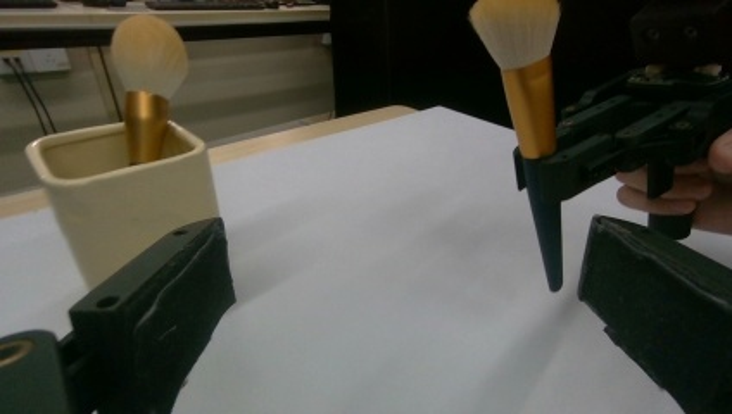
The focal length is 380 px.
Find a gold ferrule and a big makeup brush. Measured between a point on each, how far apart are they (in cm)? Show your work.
Gold ferrule: pixel (527, 81), depth ≈ 16.4 cm
Big makeup brush: pixel (515, 23), depth ≈ 15.1 cm
Offset across the image ≈ 2.2 cm
Depth offset = 16.4 - 15.1 = 1.3 cm
Distance = √(offset across the image² + depth offset²) = √(2.2² + 1.3²) = 2.6 cm
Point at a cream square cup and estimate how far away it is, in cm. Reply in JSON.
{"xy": [123, 202], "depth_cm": 19.8}
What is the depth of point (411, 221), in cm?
36.4
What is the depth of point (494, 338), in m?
0.248
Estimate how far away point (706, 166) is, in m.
0.210
